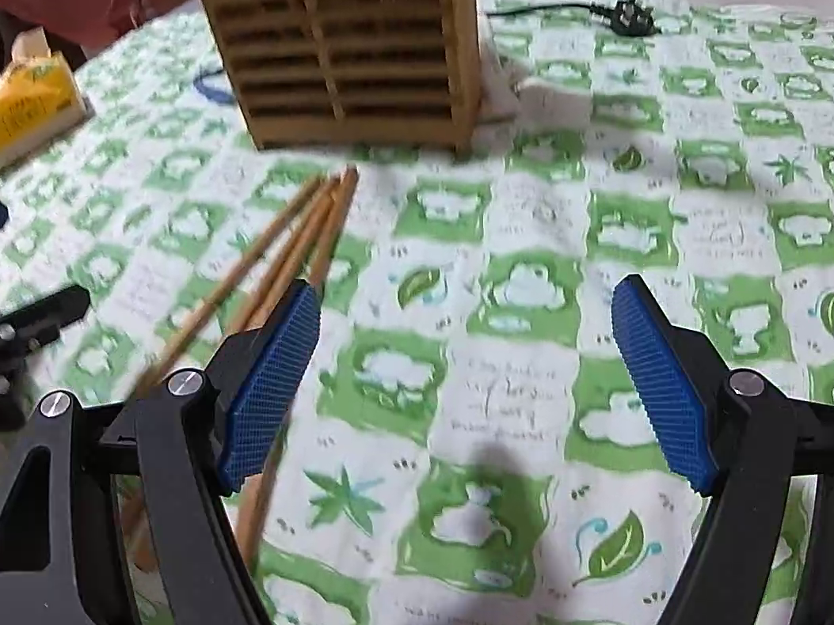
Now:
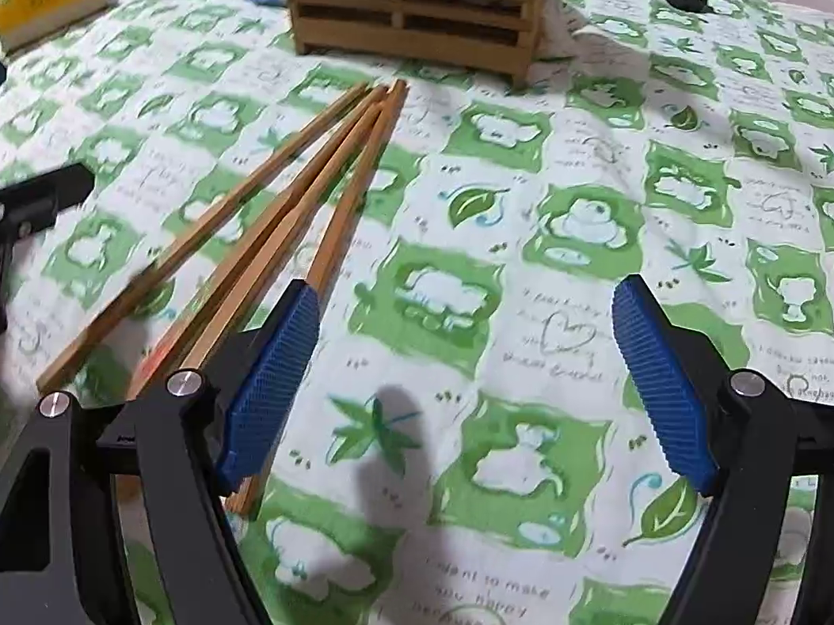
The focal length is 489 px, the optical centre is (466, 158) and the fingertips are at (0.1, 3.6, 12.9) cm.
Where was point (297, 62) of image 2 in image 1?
[258, 160]
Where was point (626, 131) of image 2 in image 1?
[567, 185]
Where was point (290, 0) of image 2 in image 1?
[241, 104]
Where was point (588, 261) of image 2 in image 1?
[528, 326]
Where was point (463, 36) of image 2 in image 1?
[401, 117]
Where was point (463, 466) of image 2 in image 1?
[421, 523]
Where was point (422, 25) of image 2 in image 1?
[362, 112]
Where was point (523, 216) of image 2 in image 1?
[466, 289]
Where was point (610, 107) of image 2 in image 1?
[551, 162]
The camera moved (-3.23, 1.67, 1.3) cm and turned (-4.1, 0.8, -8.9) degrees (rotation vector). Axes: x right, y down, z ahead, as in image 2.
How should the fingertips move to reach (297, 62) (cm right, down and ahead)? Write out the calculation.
Match in image 1: (258, 160)
Lens distortion: too large to triangulate
Depth ≈ 27.1 cm
Right of the camera ≈ -9.9 cm
Down from the camera ≈ -5.6 cm
Offset = (right, down, depth) - fingertips = (-9.9, -5.6, 27.1) - (0.1, 3.6, 12.9) = (-10.0, -9.2, 14.2) cm
Between the fingers? no
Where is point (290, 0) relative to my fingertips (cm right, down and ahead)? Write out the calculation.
Match in image 1: (241, 104)
Lens distortion: too large to triangulate
Depth ≈ 25.9 cm
Right of the camera ≈ -10.2 cm
Down from the camera ≈ -9.2 cm
Offset = (right, down, depth) - fingertips = (-10.2, -9.2, 25.9) - (0.1, 3.6, 12.9) = (-10.3, -12.8, 13.0) cm
Between the fingers? no
